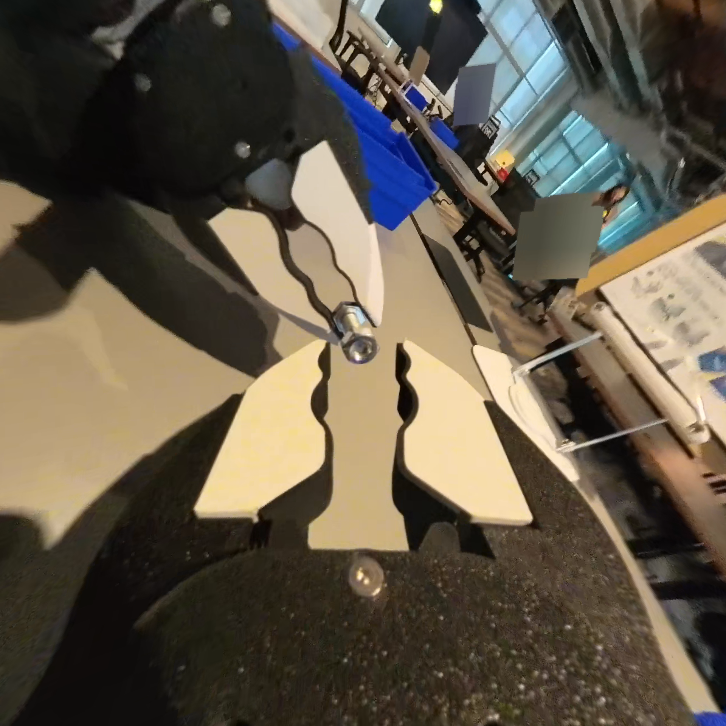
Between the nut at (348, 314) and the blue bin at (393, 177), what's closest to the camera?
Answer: The closer one is the nut.
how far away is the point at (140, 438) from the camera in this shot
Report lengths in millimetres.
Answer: It's 167mm away.
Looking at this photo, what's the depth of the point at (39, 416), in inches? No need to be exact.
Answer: I'd say 6in.
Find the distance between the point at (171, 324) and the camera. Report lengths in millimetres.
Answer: Depth: 213mm.
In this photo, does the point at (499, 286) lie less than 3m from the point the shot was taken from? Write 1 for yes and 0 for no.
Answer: 0
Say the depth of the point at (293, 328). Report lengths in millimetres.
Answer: I'd estimate 282mm.
